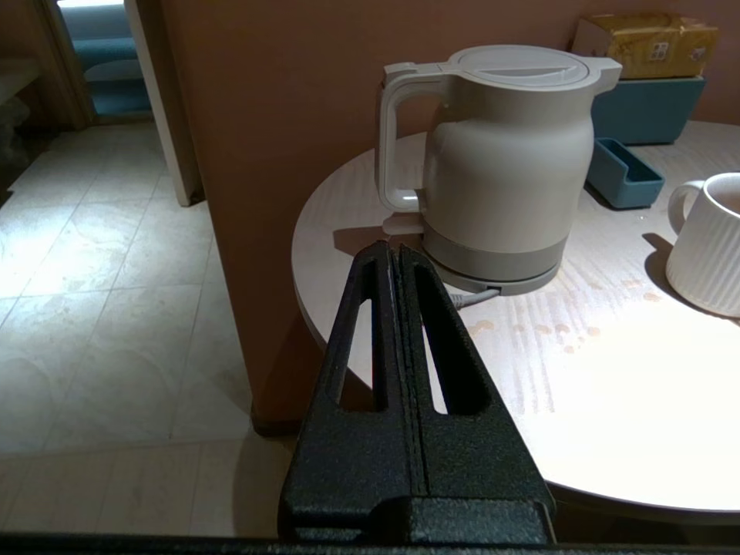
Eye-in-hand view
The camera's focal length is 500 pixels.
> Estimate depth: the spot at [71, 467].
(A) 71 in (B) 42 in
(B)
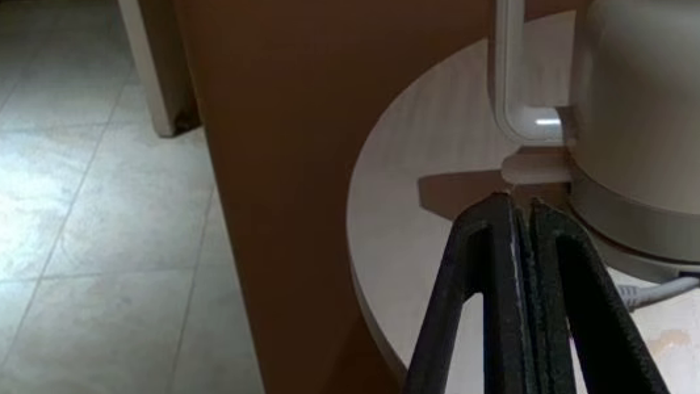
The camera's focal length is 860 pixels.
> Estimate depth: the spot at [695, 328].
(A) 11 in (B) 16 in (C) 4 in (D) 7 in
(B)
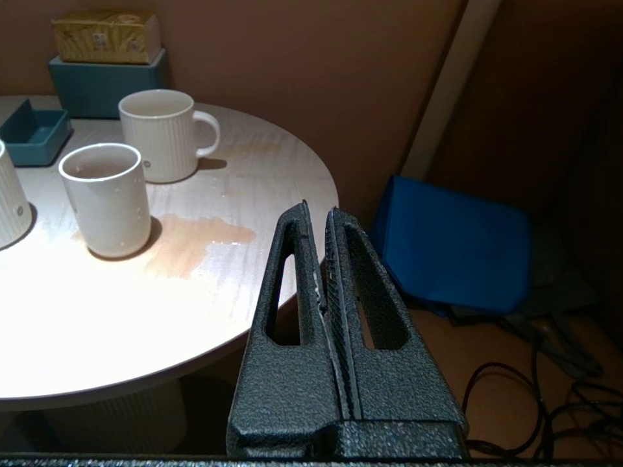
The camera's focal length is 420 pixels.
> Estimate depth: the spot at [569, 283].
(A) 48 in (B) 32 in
(B)
